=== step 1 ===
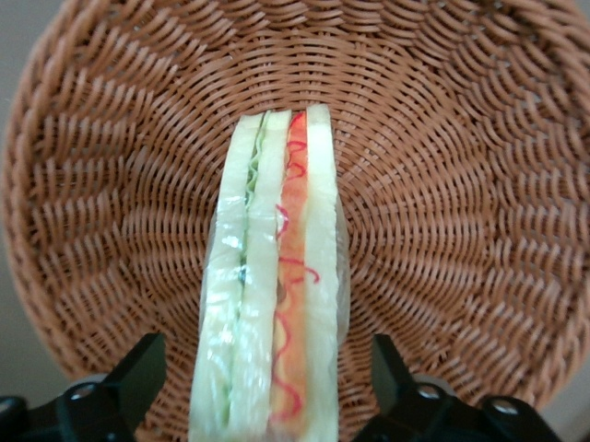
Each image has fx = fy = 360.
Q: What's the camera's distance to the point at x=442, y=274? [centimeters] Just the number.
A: 21.4
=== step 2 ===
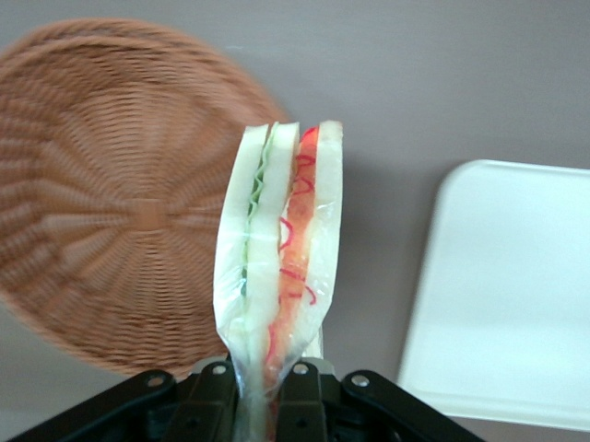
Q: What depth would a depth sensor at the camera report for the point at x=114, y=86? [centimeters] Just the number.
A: 28.9
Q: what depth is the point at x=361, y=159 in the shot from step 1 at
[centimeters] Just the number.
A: 20.2
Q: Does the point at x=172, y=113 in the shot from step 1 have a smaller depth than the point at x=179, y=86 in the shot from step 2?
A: Yes.
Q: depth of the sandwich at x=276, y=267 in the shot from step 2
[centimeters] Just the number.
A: 12.9
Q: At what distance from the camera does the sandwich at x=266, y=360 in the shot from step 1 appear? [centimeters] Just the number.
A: 11.8
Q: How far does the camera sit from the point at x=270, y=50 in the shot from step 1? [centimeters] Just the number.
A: 18.8
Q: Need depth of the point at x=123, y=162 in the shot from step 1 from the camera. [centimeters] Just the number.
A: 20.3
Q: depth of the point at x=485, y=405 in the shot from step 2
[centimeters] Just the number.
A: 37.5
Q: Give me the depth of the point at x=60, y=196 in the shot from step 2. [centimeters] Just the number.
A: 32.2
